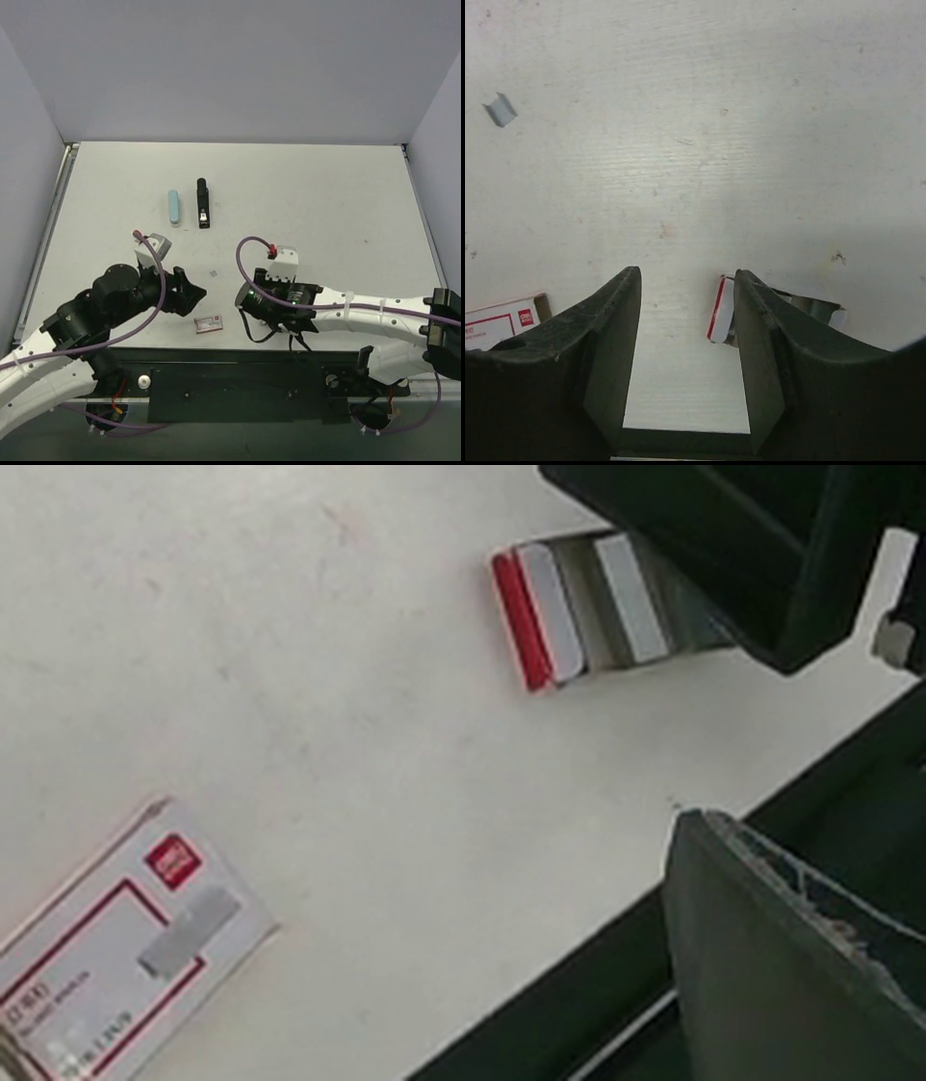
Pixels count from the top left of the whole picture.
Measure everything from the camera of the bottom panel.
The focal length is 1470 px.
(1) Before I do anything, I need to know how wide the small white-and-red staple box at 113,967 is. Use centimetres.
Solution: 4.0 centimetres.
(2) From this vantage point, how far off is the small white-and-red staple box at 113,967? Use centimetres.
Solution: 31.9 centimetres.
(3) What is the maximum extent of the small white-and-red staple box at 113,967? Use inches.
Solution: 2.5 inches.
